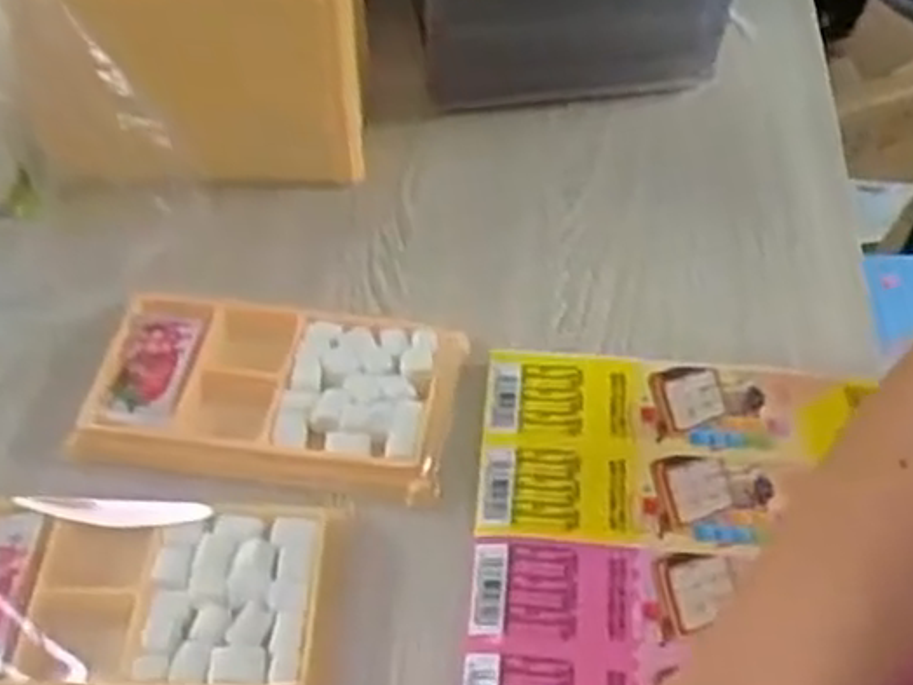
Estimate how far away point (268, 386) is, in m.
0.417
